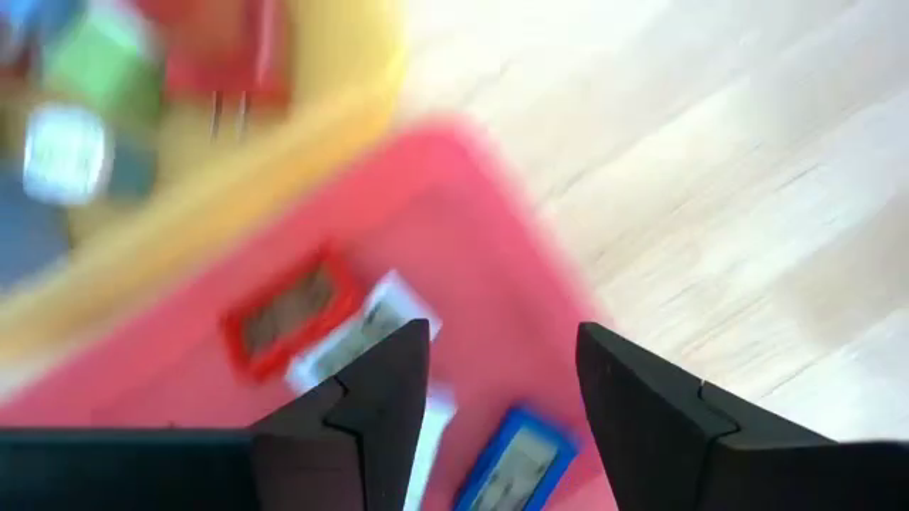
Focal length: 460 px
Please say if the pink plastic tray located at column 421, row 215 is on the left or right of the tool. With respect to the fingers, the pink plastic tray located at column 421, row 215 is located on the left.
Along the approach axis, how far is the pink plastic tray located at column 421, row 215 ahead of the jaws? In the gripper's forward direction, the gap from the tips to the pink plastic tray located at column 421, row 215 measures 12.1 cm.
